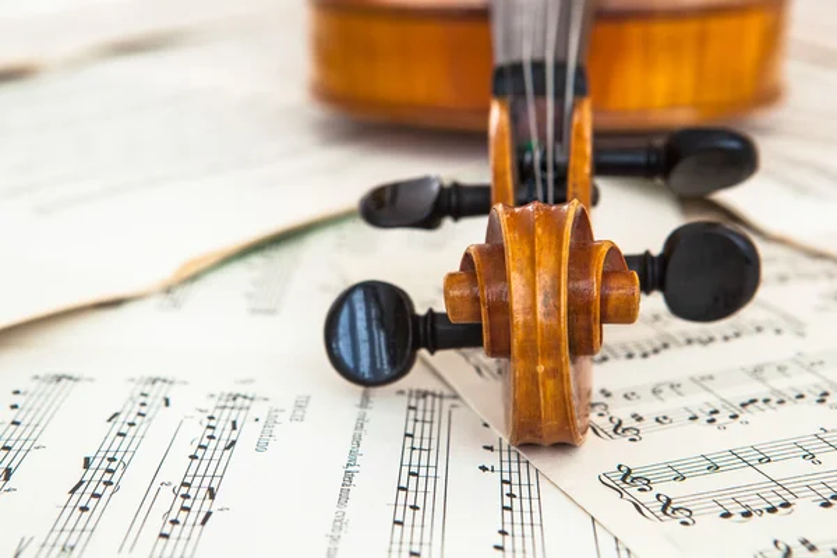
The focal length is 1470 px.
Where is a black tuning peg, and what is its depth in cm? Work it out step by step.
Position in the image: (430, 204)
Edge pixels: (360, 207), (597, 193)
Size in the image = √((597 - 360)² + (207 - 193)²) = 237 px
True size ≈ 5.7 cm
Distance = focal length × true size / size in the image = 1470 × 5.7 / 237 = 35.4 cm
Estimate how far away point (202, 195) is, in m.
0.488
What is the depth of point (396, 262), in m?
0.442
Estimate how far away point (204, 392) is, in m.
0.361
